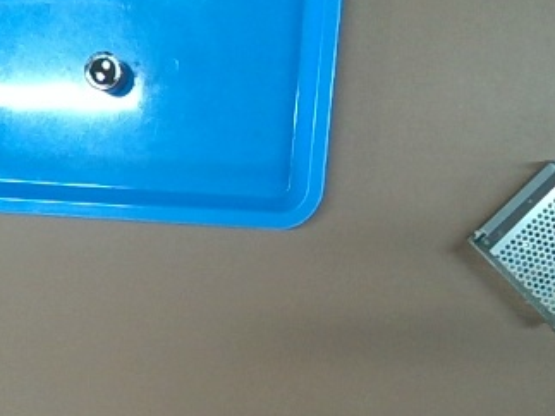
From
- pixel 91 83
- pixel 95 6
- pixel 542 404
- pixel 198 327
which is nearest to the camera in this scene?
pixel 91 83

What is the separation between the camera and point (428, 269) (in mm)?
628

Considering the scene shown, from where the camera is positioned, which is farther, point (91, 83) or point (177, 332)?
point (177, 332)

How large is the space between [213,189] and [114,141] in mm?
98

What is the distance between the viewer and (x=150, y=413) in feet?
2.008

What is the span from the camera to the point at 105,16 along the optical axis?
57.3cm

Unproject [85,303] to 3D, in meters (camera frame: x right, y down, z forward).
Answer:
(-0.178, 0.088, 0.595)

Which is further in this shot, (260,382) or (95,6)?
(260,382)

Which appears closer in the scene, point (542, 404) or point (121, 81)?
point (121, 81)

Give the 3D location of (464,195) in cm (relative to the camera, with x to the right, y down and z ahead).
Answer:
(16.4, -1.0, 62.4)

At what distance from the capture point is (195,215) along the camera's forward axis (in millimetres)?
572

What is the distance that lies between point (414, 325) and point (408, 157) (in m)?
0.155

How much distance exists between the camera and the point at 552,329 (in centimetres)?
64.7

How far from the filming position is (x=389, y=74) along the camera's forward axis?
0.605 metres

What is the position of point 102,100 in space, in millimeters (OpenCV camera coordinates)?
(-154, -94, 580)

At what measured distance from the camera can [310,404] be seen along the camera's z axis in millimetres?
629

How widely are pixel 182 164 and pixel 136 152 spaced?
42mm

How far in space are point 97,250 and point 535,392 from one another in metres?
0.433

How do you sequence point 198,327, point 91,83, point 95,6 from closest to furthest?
point 91,83, point 95,6, point 198,327

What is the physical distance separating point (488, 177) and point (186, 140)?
27.0 cm

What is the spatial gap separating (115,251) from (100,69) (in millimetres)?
163

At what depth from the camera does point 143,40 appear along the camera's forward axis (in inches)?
22.77

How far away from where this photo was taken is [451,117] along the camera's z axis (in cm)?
61.5
